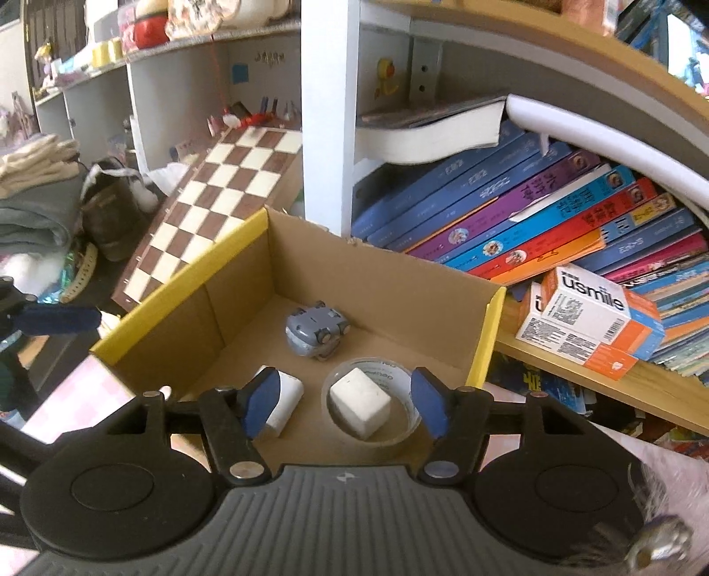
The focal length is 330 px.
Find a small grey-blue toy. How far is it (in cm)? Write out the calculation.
Pixel: (313, 331)
Edge pixels: (292, 313), (336, 347)
Apparent size = √((336 − 292)² + (347 − 313)²) = 56 px
True size ≈ 5.2 cm
Distance = focal length × true size ÷ apparent size = 330 × 5.2 ÷ 56 = 30.6 cm
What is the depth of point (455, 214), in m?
0.321
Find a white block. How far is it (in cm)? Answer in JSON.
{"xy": [363, 405], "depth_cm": 23.4}
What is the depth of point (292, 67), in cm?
49.1
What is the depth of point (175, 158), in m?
0.514
